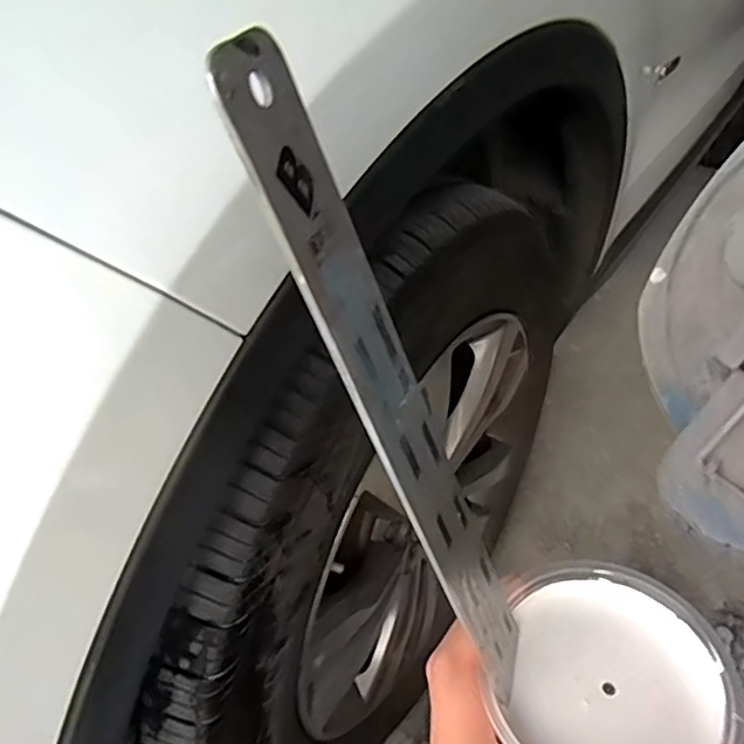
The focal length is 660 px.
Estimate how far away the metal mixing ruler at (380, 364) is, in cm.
17.8
